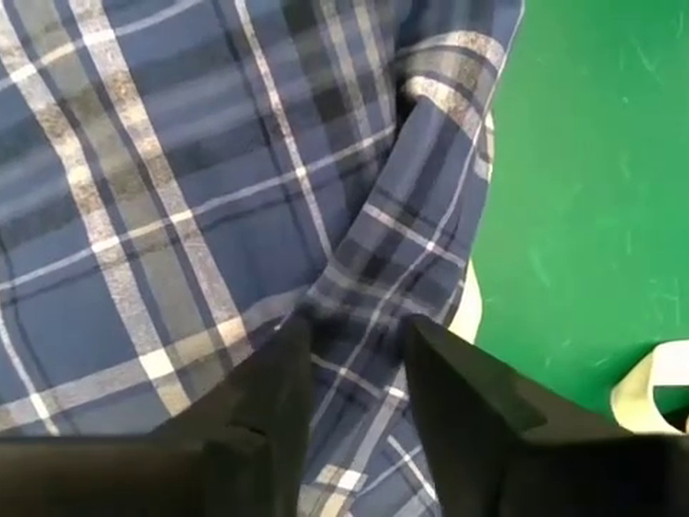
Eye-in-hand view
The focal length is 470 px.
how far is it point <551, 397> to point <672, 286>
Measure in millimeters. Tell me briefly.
Taking depth into account, point <551, 397> and point <672, 286> are 242 mm apart.
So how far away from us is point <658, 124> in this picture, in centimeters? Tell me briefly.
In camera coordinates, point <658, 124> has a depth of 23.2 cm.
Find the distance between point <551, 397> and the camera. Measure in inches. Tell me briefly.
Measured from the camera, point <551, 397> is 2.6 in away.
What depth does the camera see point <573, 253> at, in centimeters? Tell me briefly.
Along the camera's viewing axis, point <573, 253> is 23.9 cm out.
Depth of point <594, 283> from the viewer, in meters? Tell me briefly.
From where the picture was taken, point <594, 283> is about 0.247 m away.
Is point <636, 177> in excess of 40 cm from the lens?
no
